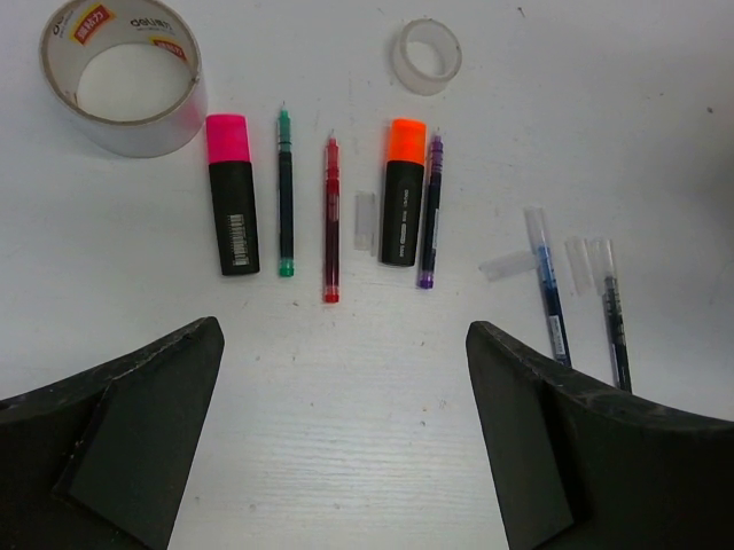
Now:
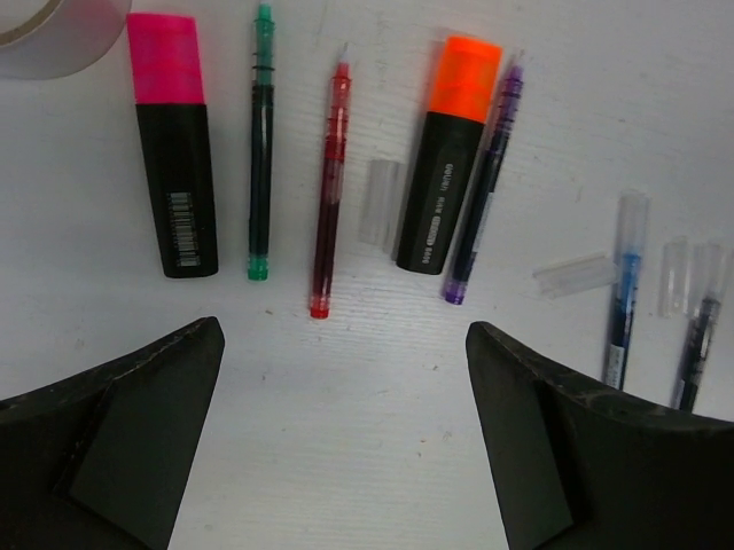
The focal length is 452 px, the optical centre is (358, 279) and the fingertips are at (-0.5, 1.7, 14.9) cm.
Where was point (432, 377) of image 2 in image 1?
[422, 352]
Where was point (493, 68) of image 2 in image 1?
[423, 135]
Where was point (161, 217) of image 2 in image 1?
[222, 232]
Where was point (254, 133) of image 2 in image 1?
[281, 181]
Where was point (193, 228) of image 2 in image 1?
[244, 238]
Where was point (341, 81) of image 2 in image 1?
[332, 148]
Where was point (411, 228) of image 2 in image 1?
[388, 236]
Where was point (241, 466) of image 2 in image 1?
[279, 442]
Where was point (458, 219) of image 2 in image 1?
[418, 228]
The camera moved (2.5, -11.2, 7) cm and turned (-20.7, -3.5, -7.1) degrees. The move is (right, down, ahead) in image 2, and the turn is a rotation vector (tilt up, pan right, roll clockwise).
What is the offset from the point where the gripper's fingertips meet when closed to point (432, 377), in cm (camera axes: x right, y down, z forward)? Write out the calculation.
In image 1: (422, 352)
Lens distortion: small
Corrected for the turn = (422, 352) rotated by (20.7, 3.5, 7.1) degrees = (452, 196)
Parallax in y = 196 - 377 = -181 px
Pixels from centre = 196 - 279 = -83 px
Depth = (focal length * move down - pixels from centre * move ahead) / parallax = (452 * (-11.2) - (-83) * 7) / (-181) = (-5062.4 - (-581)) / (-181) = -4481.4 / (-181) = 24.8 cm
Right of the camera = (x - centre x) * depth / focal length = (432 - 358) * 24.8 / 452 = 4.1 cm
Down from the camera = (y - centre y) * depth / focal length = (377 - 279) * 24.8 / 452 = 5.4 cm
From the fingertips = (right, down, depth) - fingertips = (4.1, 5.4, 24.8) - (-0.5, 1.7, 14.9) = (4.6, 3.7, 9.9) cm
Between the fingers? no
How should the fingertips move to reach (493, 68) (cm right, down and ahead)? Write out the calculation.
In image 1: (423, 135)
Lens distortion: small
Corrected for the turn = (423, 135) rotated by (20.7, 3.5, 7.1) degrees = (502, -68)
Parallax in y = -68 - 68 = -136 px
Pixels from centre = -68 - 279 = -347 px
Depth = (focal length * move down - pixels from centre * move ahead) / parallax = (452 * (-11.2) - (-347) * 7) / (-136) = (-5062.4 - (-2429)) / (-136) = -2633.4 / (-136) = 19.4 cm
Right of the camera = (x - centre x) * depth / focal length = (493 - 358) * 19.4 / 452 = 5.8 cm
Down from the camera = (y - centre y) * depth / focal length = (68 - 279) * 19.4 / 452 = -9.1 cm
From the fingertips = (right, down, depth) - fingertips = (5.8, -9.1, 19.4) - (-0.5, 1.7, 14.9) = (6.3, -10.8, 4.5) cm
Between the fingers? no
